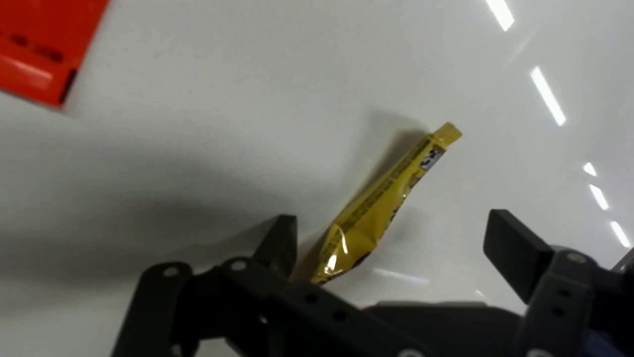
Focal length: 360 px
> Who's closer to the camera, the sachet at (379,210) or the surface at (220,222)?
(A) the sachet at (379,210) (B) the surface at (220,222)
(B)
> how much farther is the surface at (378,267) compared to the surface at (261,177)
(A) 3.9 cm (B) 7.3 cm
(B)
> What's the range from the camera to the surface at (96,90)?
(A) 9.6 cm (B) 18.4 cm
(A)
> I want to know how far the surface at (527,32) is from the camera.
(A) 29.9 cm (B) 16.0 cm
(B)
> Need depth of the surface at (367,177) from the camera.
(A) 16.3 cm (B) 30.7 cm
(A)
